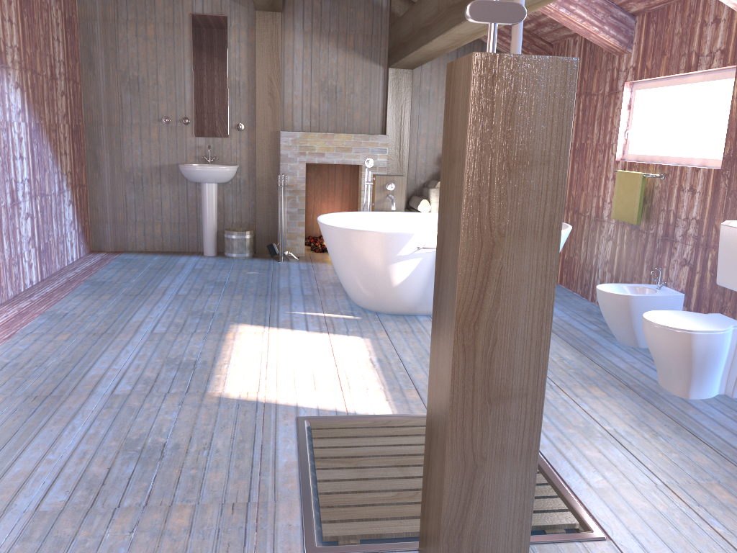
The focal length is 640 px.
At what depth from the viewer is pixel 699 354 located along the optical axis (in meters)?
3.23

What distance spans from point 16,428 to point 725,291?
3.74 m

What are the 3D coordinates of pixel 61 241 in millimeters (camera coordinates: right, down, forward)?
(-2814, -320, 5851)

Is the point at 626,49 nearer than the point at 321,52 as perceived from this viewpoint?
Yes

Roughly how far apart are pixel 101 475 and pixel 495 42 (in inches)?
80.4

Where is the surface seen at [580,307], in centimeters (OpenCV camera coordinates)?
(170, 25, 511)

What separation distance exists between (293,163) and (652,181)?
3538 millimetres

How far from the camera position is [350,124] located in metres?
6.80

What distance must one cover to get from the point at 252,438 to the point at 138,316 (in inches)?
81.6

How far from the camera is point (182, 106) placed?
654 centimetres

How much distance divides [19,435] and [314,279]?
10.8 ft

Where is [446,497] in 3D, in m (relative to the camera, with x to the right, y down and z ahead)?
(0.21, 0.59, 1.71)

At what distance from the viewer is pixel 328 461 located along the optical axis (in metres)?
2.54

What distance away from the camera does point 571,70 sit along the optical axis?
1499 millimetres

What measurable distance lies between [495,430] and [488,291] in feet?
1.25

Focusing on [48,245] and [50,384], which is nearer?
[50,384]

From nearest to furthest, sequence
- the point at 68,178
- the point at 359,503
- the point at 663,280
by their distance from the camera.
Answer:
the point at 359,503 < the point at 663,280 < the point at 68,178

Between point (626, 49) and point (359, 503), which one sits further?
point (626, 49)

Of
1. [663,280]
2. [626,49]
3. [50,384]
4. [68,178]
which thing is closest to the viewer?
[50,384]

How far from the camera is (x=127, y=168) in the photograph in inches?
260

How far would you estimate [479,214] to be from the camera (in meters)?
1.55

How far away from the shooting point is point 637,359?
3917mm

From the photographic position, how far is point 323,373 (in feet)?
11.5
